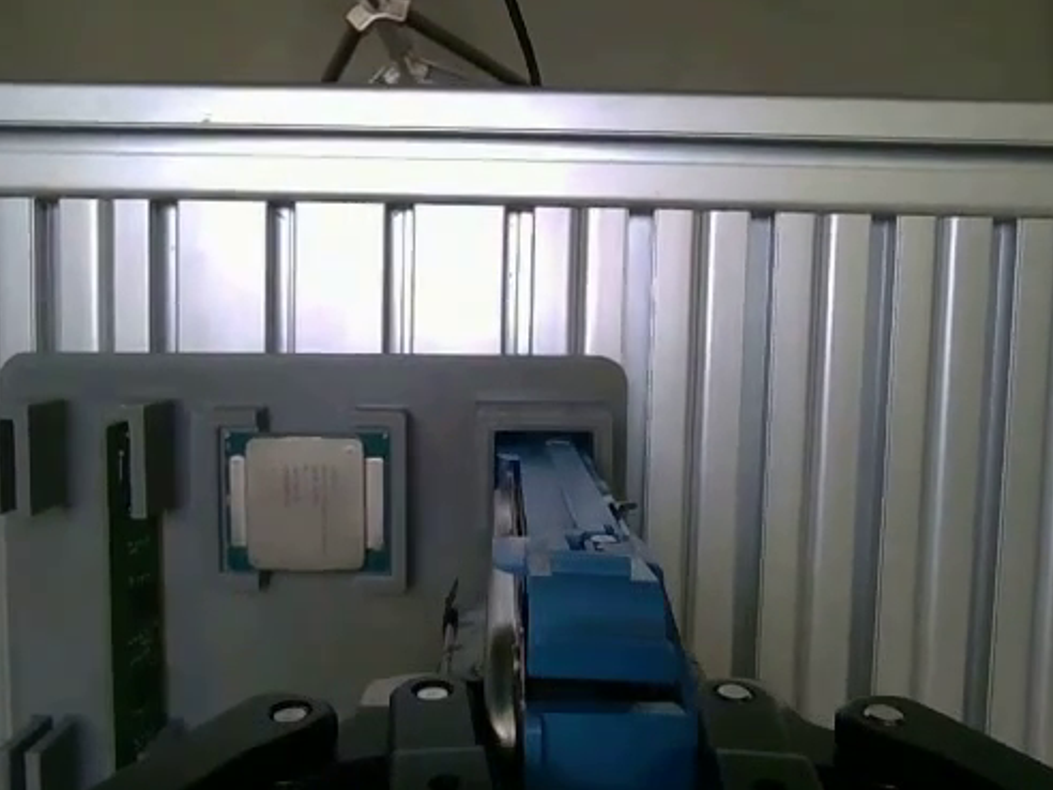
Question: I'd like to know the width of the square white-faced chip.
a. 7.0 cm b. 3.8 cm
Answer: b

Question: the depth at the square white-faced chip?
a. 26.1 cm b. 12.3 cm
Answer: a

